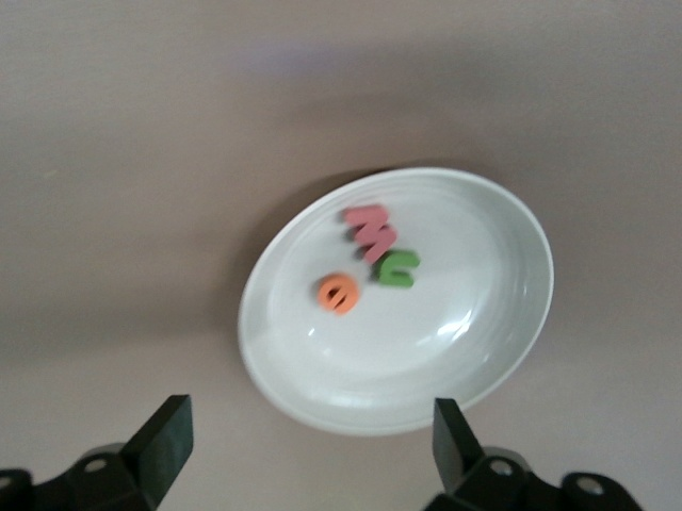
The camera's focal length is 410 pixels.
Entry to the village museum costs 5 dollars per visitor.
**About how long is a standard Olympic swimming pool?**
50 metres

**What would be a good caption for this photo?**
Three colourful letters rest in a shiny white dish.

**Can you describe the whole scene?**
A glossy white dish sits on a plain, greyish-beige surface with three colourful letter shapes inside it. Two black gripper fingers reach in from the bottom corners, and soft shadows fall across the surface.

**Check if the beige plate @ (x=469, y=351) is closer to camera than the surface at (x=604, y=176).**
No.

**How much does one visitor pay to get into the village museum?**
5 dollars

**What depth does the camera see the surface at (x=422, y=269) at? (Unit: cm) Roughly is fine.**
Around 27 cm.

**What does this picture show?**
It shows a white dish holding a pink, a green and an orange letter, with two dark gripper fingers at the bottom edge.

